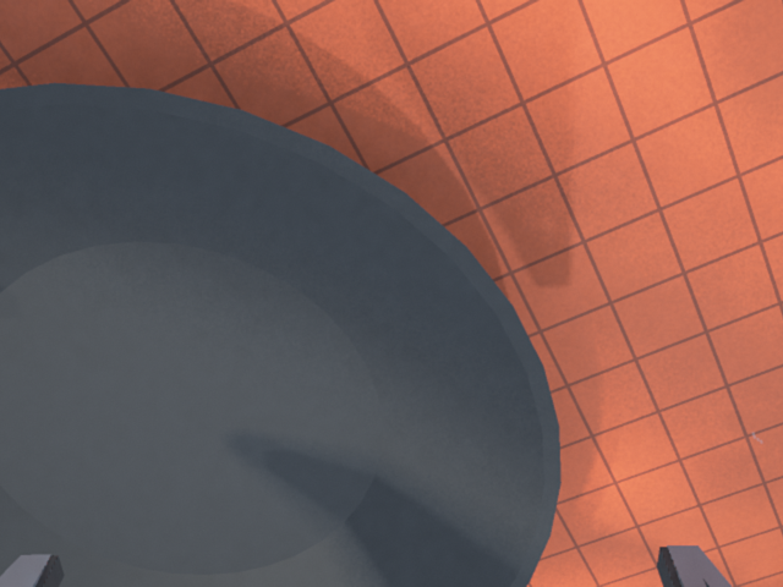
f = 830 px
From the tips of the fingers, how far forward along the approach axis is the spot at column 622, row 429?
46 mm
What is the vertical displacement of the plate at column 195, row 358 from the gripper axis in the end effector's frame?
up: 9 mm
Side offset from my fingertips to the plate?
left: 33 mm
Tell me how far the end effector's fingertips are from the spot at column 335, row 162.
59 mm
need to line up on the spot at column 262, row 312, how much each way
left: 19 mm; up: 20 mm
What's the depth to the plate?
157 mm
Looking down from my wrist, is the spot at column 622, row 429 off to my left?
no
